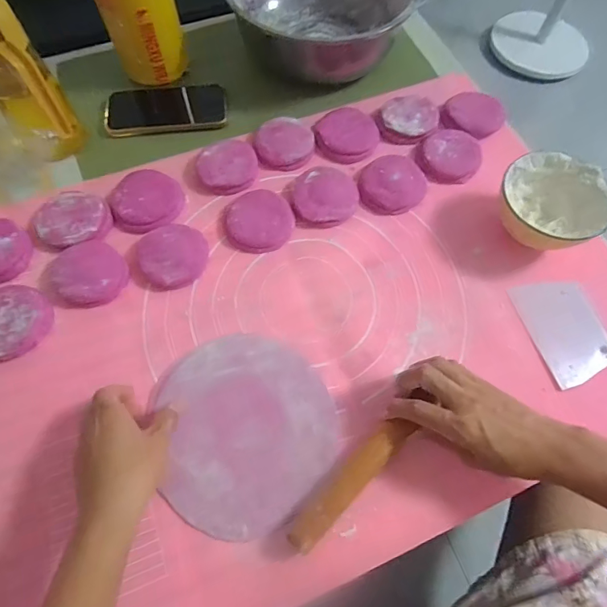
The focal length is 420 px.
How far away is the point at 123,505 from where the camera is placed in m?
0.29

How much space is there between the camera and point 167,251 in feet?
1.50

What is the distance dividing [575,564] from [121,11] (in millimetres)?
837

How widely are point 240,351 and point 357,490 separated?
0.564 feet

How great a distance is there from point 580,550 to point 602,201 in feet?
1.32

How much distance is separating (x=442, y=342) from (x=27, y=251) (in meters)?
0.47

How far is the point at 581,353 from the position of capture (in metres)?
0.43

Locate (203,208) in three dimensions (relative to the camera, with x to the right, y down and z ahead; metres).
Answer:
(-0.120, -0.114, 0.502)

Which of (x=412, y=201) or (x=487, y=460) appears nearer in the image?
(x=487, y=460)

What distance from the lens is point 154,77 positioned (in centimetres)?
57.7

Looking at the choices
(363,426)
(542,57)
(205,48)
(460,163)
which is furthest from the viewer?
(542,57)

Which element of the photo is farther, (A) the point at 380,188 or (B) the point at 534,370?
(A) the point at 380,188

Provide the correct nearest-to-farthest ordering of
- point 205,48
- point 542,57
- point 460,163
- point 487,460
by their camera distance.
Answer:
point 487,460, point 460,163, point 205,48, point 542,57

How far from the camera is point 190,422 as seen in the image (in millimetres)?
390

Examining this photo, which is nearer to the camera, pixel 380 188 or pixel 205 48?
pixel 380 188

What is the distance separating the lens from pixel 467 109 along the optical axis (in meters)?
0.55

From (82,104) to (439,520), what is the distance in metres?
0.64

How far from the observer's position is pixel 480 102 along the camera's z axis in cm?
55.4

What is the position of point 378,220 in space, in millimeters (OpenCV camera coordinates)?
(89, -98, 496)

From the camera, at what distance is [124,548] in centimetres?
28.3

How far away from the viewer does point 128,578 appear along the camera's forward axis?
0.34 meters

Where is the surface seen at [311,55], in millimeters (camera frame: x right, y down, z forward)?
(10, -331, 560)

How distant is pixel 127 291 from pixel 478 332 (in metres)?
0.38
